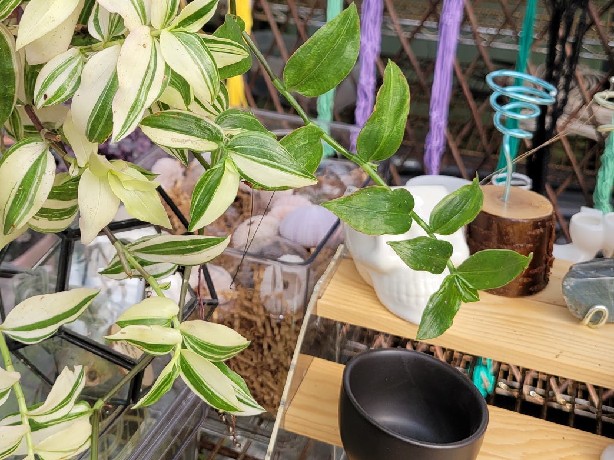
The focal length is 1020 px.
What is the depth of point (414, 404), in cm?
57.1
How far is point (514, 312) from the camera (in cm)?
62.4
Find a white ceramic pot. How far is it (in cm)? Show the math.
Pixel: (392, 266)
Edges: (384, 306), (431, 185)
Size in pixels = sqrt((431 - 384)^2 + (306 - 185)^2) = 130 px
True size ≈ 8.0 cm
Depth = focal length * true size / size in pixels = 1020 * 8.0 / 130 = 62.8 cm
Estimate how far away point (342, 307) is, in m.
0.64
